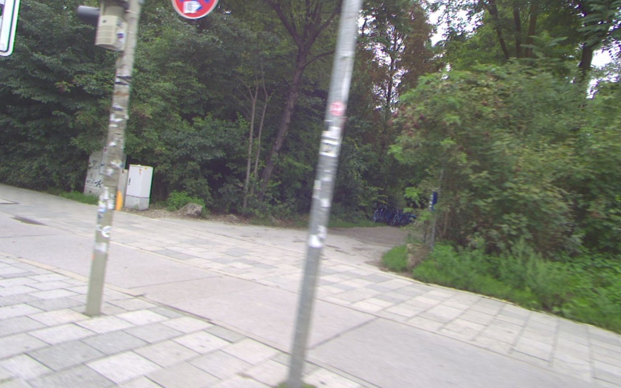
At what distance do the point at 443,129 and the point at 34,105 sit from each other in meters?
12.1

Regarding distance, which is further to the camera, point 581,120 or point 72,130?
point 72,130

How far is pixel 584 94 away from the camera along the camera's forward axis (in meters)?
9.97

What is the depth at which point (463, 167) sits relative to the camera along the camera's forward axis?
346 inches

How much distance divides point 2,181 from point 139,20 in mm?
13789

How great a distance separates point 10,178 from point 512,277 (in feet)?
47.1

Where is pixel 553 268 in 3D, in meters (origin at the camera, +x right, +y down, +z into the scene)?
(4.08, 1.20, 7.57)

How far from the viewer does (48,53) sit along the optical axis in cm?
1350

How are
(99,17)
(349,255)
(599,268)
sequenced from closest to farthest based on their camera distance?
1. (99,17)
2. (599,268)
3. (349,255)

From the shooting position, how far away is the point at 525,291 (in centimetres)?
712

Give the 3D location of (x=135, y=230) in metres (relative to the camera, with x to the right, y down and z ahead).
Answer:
(-3.50, 0.70, 8.97)

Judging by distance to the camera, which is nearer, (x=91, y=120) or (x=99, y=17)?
(x=99, y=17)

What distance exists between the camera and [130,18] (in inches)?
147

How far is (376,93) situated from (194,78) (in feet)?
64.2

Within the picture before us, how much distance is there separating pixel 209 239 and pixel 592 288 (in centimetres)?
677

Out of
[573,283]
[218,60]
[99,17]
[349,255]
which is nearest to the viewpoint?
[99,17]

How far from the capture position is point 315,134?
19.7m

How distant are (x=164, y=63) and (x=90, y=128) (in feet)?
10.1

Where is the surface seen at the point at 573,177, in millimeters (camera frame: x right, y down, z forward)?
(4936, -301, 8416)

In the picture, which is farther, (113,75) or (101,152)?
(101,152)

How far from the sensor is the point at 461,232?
9356 millimetres

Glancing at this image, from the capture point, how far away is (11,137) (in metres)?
14.4

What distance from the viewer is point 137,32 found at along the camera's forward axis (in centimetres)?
375
